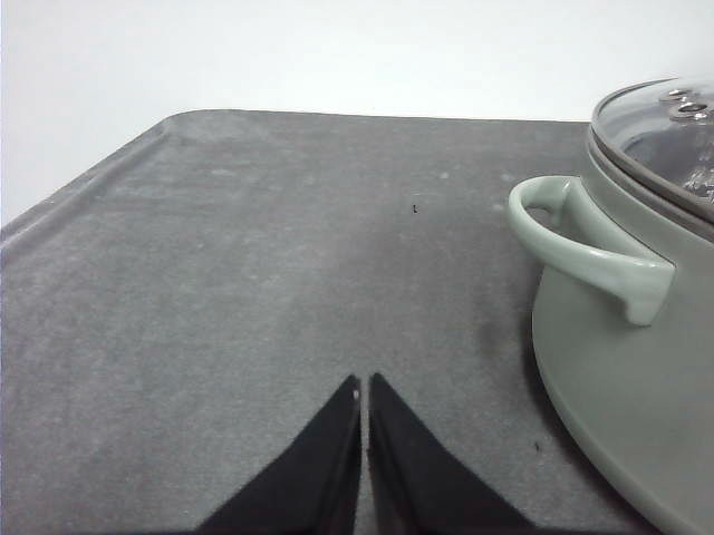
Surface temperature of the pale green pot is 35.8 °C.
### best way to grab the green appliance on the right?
Grip it by the looped side handle and keep it level so the lid doesn't slide off.

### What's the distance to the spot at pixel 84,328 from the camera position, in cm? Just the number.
32.6

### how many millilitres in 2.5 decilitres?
2.5 decilitres is 250 millilitres.

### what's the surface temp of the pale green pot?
The pale green pot's surface is at 35.8 °C.

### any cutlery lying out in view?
No, none in view

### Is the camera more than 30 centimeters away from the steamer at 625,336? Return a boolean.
false

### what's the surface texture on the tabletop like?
Mottled, speckled grey

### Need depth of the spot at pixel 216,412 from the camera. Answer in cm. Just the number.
26.9

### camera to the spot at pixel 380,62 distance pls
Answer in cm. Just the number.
67.8

